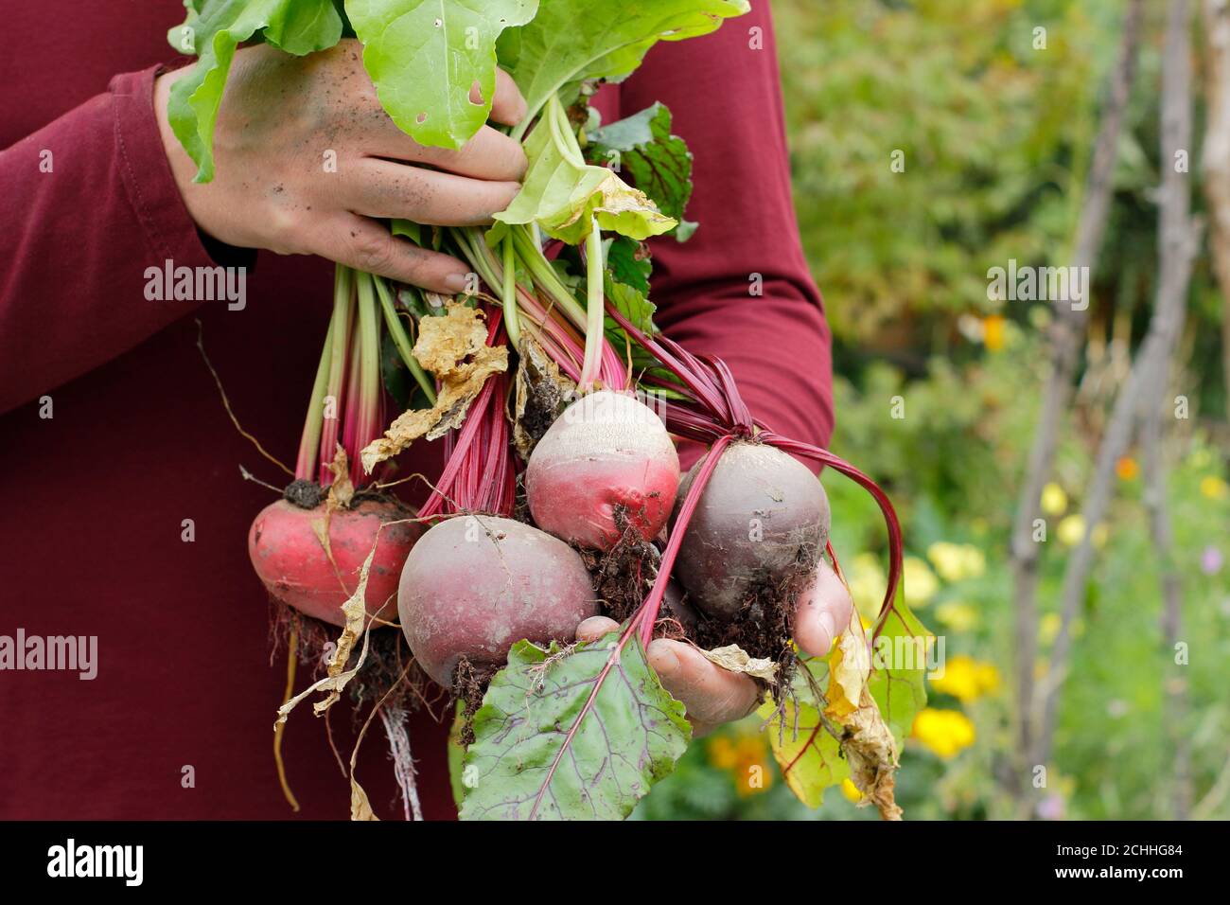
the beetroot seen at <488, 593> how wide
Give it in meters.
About 0.070 meters.

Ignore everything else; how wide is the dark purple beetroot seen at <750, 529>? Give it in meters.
About 0.060 meters.

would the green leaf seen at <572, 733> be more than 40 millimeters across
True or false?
True.

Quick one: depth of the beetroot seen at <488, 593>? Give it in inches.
About 24.4 inches.

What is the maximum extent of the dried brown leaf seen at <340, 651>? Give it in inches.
About 3.2 inches.

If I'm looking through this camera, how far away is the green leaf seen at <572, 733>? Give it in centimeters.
About 60.3 centimeters.

